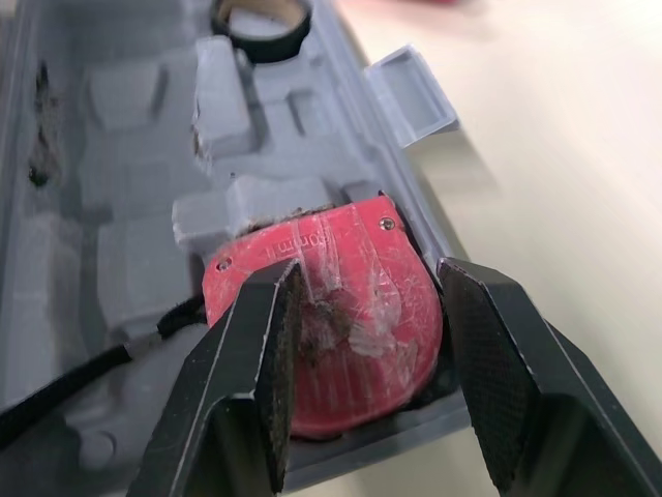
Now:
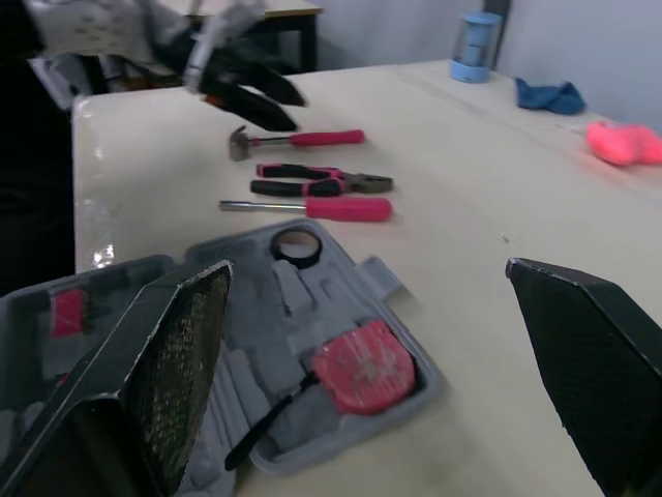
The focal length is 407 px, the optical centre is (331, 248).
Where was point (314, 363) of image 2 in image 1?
[207, 279]
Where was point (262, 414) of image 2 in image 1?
[51, 380]
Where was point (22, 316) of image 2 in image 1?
out of view
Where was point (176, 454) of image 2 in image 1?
on the gripper
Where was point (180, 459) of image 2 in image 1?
on the gripper
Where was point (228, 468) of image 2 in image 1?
out of view
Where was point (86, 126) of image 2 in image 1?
out of view
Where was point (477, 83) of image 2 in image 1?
out of view
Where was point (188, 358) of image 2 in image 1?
on the gripper
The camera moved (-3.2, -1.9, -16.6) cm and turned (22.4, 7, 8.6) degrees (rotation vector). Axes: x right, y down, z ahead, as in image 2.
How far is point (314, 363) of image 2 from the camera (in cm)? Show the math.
Match in image 1: (207, 279)
Lens distortion: small
Corrected for the turn = (207, 279) rotated by (-22.4, -7, -8.6) degrees = (150, 486)
Shift in x = 150 − 314 = -164 px
Pixels from centre = 150 − 331 = -181 px
Depth = (focal length × move right − pixels from centre × move ahead) ÷ shift = (407 × (-3.2) − (-181) × (-16.6)) ÷ (-164) = (-1302.4 − 3004.6) ÷ (-164) = -4307 ÷ (-164) = 26.3 cm
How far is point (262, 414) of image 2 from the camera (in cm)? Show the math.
Match in image 1: (51, 380)
Lens distortion: small
Corrected for the turn = (51, 380) rotated by (-22.4, -7, -8.6) degrees = (-84, 697)
Shift in x = -84 − 262 = -346 px
Pixels from centre = -84 − 331 = -415 px
Depth = (focal length × move right − pixels from centre × move ahead) ÷ shift = (407 × (-3.2) − (-415) × (-16.6)) ÷ (-346) = (-1302.4 − 6889) ÷ (-346) = -8191.4 ÷ (-346) = 23.7 cm
